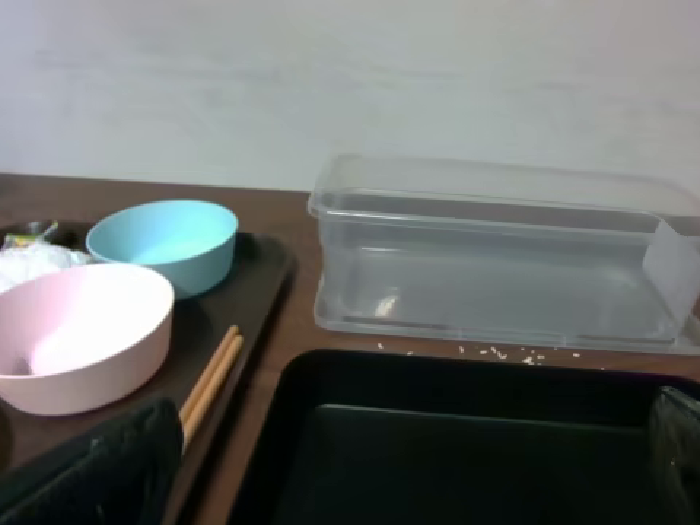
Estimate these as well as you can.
The black tray @ [410, 439] lies ahead of the gripper tips, along the gripper axis, by 148 millimeters.
In this camera frame, the fingers aim at the black tray @ [410, 439] once they move down.
From the end effector fingertips to the light blue bowl @ [169, 235] it is 424 millimeters.
Taken left-right from the claw, the black tray @ [410, 439] is located 3 millimeters to the right.
